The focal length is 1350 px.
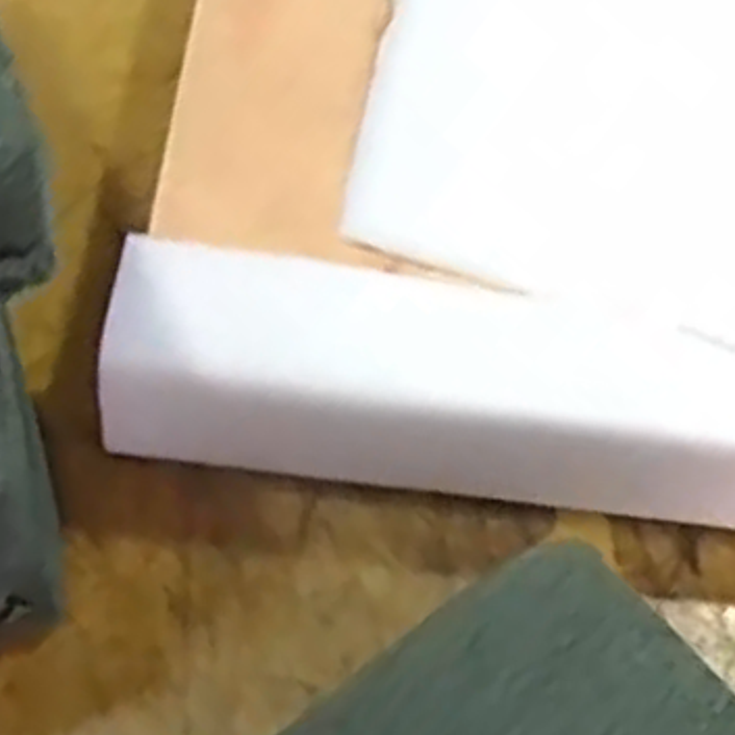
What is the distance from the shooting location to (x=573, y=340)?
2.403ft

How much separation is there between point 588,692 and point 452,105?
1.247ft

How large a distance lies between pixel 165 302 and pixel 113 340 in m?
0.034

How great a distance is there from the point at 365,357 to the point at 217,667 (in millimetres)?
182

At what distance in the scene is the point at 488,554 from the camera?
767 mm

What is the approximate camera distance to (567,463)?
742 millimetres

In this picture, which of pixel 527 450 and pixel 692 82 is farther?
pixel 692 82

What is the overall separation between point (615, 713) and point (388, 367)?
216 millimetres

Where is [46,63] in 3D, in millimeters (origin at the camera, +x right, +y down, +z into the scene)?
(-221, -209, 936)

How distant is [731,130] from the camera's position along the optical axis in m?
0.815

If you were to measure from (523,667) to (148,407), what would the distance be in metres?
0.244

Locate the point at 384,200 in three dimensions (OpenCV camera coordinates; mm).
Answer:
(9, -94, 774)

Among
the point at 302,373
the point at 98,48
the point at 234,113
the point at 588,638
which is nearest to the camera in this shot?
the point at 588,638

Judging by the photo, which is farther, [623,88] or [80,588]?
[623,88]

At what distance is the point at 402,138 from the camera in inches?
31.82

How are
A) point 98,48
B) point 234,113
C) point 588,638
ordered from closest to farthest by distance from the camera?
point 588,638, point 234,113, point 98,48

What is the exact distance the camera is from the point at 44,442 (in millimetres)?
751

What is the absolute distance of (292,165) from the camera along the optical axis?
30.77 inches

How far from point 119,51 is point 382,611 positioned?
1.479 feet

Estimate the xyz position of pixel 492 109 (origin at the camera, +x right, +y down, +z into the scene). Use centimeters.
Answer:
(7.5, -15.5, 83.1)

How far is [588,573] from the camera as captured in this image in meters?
0.645

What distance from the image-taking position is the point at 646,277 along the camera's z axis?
2.475ft

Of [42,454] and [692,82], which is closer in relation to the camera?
[42,454]
